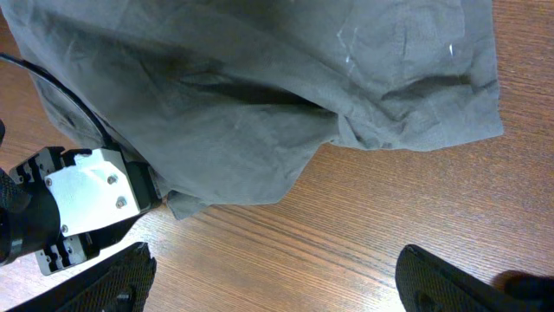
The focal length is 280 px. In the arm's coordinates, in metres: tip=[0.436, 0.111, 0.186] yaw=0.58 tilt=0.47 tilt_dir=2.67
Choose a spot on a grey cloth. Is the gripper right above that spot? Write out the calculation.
Grey cloth: at (216, 120)
Where the gripper would land: (322, 185)
Offset right in the image ≈ -0.088 m
Offset up in the image ≈ 0.061 m
Image right, in the arm's axes = (cos(yaw), sin(yaw)) = (cos(0.58), sin(0.58)) = (0.836, 0.548)
Image up, in the arm's axes = (-sin(yaw), cos(yaw)) = (-0.548, 0.836)
Move = offset right * image right + offset up * image up = -0.088 * (0.836, 0.548) + 0.061 * (-0.548, 0.836) = (-0.107, 0.003) m
Target = tip + move = (0.436, 0.111) + (-0.107, 0.003) = (0.329, 0.114) m
Length of the move = sqrt((-0.107)^2 + 0.003^2) = 0.107 m
Lined up (within 0.02 m)? 0.107 >= 0.02, so no
